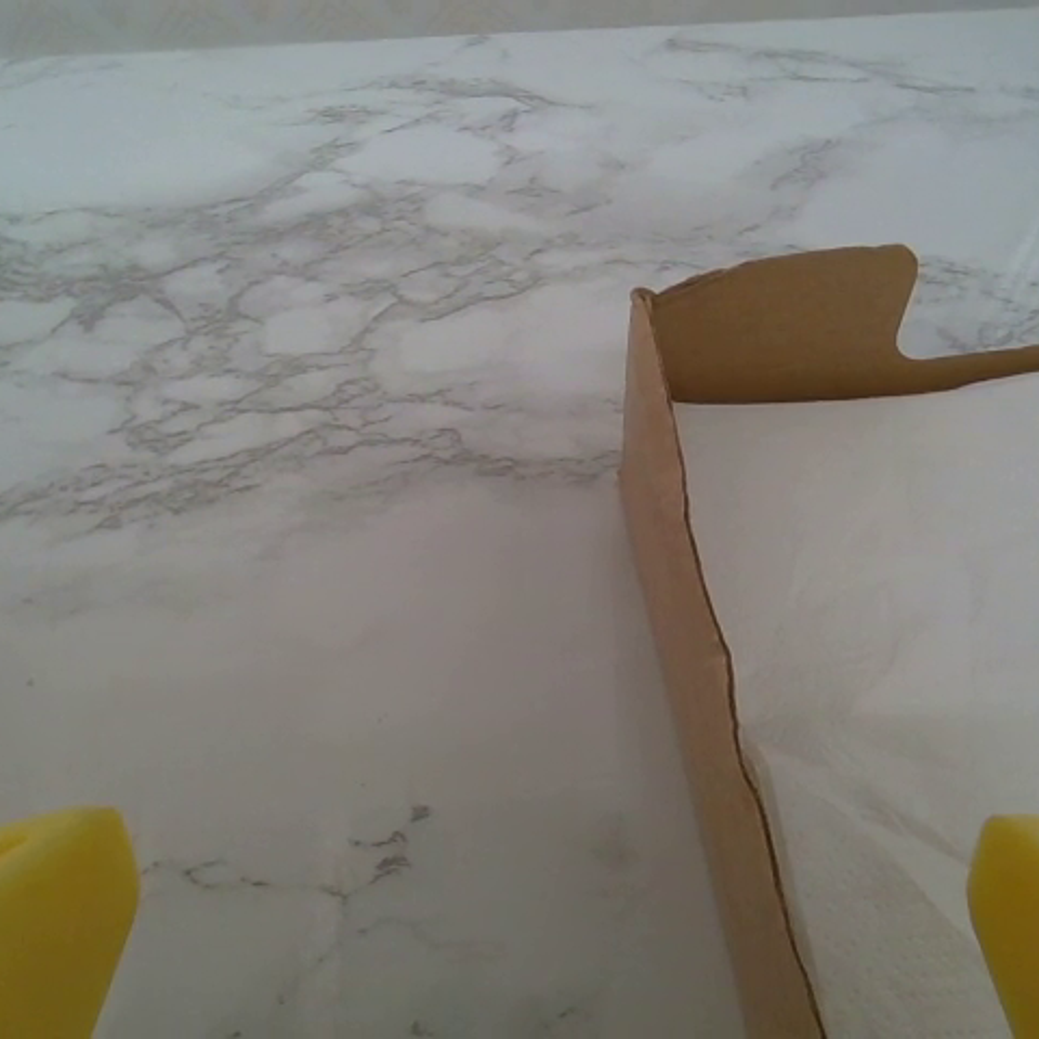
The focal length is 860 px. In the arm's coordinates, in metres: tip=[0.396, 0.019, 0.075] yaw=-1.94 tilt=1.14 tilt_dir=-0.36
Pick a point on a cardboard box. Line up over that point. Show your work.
Cardboard box: at (799, 325)
Spot straight below the gripper: (562, 989)
Offset right in the image: about 0.051 m
Offset up in the image: about 0.116 m
Image right, in the arm's axes = (cos(yaw), sin(yaw)) = (cos(-1.94), sin(-1.94)) = (-0.361, -0.933)
Image up, in the arm's axes = (-sin(yaw), cos(yaw)) = (0.933, -0.361)
Move = offset right * image right + offset up * image up = 0.051 * (-0.361, -0.933) + 0.116 * (0.933, -0.361) = (0.090, -0.089) m
Goal = tip + move = (0.396, 0.019) + (0.090, -0.089) = (0.486, -0.070) m
Length of the move = sqrt(0.090^2 + (-0.089)^2) = 0.127 m
Already lined up (within 0.02 m)? 0.127 >= 0.02, so no
